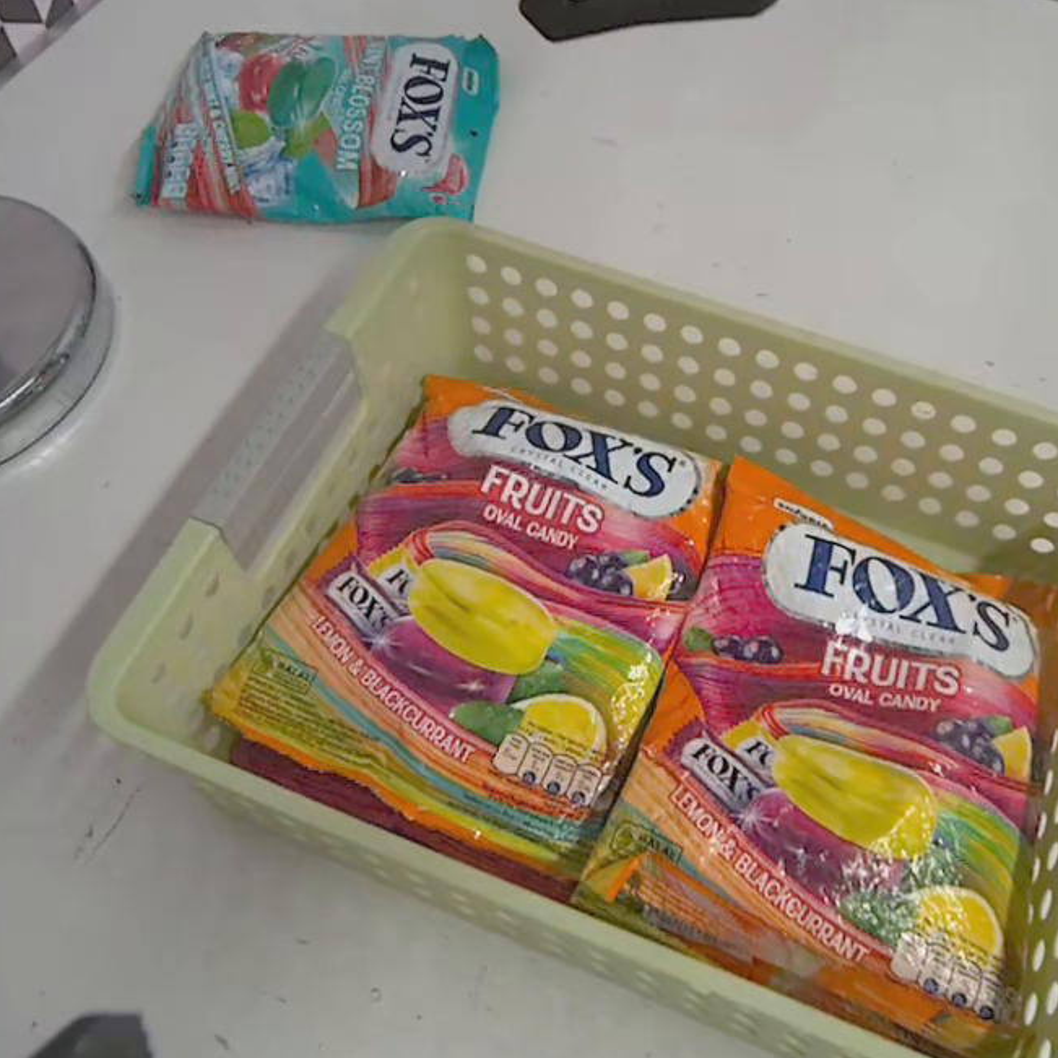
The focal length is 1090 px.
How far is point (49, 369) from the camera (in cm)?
44.5
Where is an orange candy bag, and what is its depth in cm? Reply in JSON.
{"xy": [813, 845], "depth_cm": 30.7}
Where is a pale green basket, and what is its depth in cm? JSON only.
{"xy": [987, 480], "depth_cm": 40.0}
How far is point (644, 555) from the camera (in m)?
0.373
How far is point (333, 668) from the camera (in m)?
0.347
